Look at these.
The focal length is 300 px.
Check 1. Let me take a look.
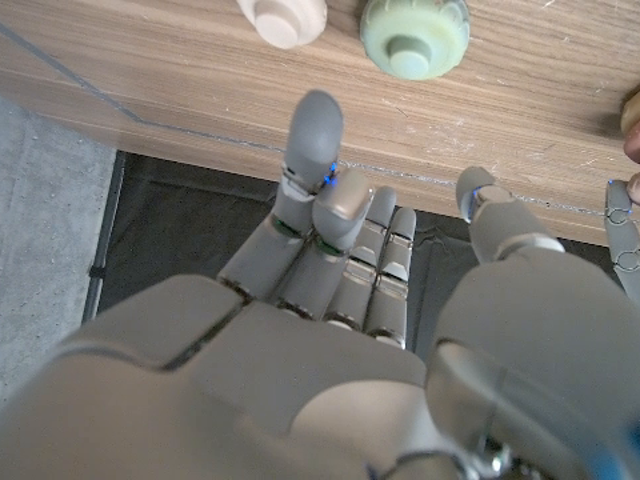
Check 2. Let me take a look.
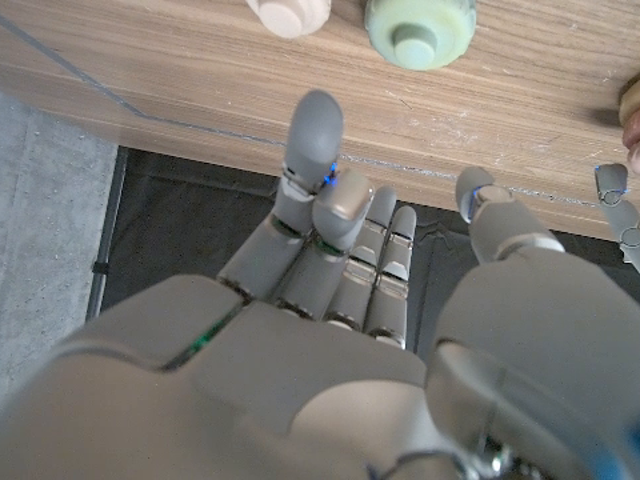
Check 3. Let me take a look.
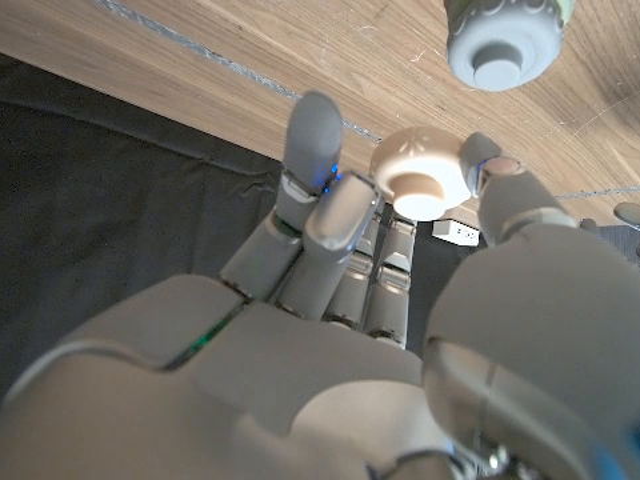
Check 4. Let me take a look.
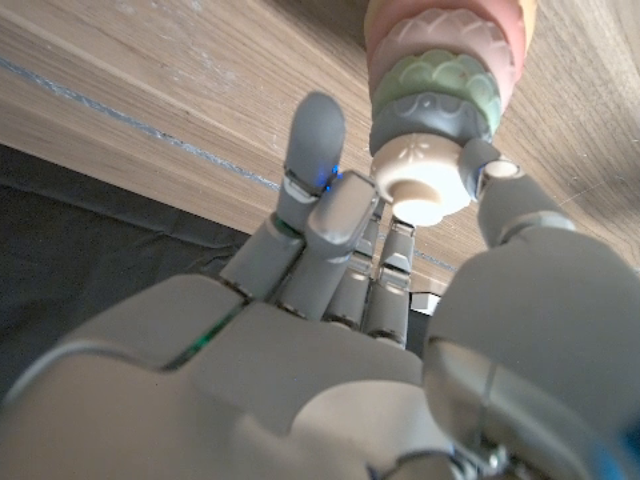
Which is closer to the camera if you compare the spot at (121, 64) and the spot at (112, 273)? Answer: spot at (121, 64)
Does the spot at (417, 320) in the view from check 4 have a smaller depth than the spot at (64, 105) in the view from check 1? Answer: No
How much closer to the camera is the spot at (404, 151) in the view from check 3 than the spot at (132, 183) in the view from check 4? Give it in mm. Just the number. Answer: 417
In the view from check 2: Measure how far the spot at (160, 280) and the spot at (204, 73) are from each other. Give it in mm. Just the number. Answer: 583
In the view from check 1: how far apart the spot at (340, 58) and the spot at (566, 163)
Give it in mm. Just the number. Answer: 274
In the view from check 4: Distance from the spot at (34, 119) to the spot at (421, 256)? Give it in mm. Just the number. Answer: 560
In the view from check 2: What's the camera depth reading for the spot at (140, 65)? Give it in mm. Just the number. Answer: 345
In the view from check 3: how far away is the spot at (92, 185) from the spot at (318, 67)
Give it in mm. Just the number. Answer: 426
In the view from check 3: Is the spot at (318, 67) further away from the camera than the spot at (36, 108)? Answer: No
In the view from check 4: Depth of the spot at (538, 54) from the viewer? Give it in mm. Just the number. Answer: 164
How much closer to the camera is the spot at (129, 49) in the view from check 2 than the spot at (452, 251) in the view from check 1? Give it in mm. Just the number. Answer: 388
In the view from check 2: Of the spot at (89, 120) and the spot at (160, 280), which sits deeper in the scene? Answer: spot at (160, 280)
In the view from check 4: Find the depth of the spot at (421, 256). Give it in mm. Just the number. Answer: 534
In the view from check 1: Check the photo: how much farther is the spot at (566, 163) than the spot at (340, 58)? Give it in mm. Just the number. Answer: 66
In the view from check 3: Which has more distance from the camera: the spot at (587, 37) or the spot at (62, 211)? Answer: spot at (62, 211)
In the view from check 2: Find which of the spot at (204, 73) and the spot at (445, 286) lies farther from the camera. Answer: spot at (445, 286)
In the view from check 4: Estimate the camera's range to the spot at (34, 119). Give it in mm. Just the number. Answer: 417
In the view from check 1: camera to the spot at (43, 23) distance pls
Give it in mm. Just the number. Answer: 300
